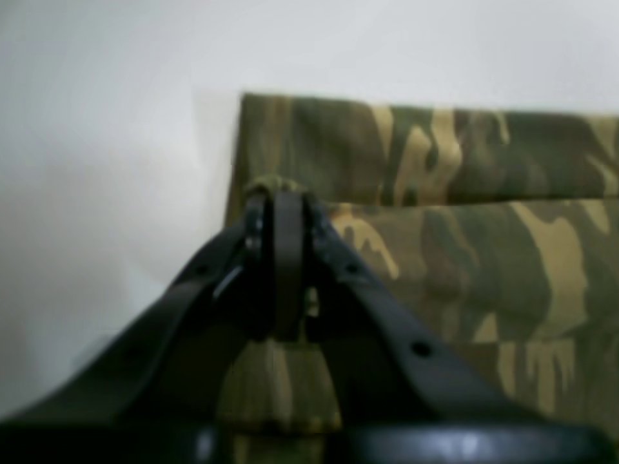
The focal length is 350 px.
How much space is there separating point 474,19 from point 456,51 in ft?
0.064

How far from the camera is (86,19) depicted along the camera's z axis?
0.551 feet

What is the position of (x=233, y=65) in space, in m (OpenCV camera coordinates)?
(-0.036, -0.079, 0.165)

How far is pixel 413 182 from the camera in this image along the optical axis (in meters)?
0.169

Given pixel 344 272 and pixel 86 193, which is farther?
pixel 86 193

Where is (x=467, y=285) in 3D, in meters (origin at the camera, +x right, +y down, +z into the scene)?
(0.067, 0.023, 0.156)

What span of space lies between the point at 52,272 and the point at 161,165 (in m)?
0.070

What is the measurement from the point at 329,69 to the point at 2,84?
164 mm

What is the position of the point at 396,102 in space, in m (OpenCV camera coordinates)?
(0.040, -0.060, 0.167)

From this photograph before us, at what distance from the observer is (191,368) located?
0.069 metres

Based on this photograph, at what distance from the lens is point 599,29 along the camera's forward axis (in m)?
0.176

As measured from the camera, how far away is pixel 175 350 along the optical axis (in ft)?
0.201

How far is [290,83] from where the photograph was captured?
164 mm

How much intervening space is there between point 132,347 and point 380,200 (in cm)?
12.7

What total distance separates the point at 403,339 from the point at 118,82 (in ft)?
0.569

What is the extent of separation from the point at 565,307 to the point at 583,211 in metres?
0.048

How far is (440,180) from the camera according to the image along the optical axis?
171 millimetres

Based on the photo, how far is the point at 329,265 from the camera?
3.45 inches

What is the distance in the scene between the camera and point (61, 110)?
16.1 cm

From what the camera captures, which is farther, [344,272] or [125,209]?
[125,209]

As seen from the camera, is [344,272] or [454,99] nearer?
[344,272]
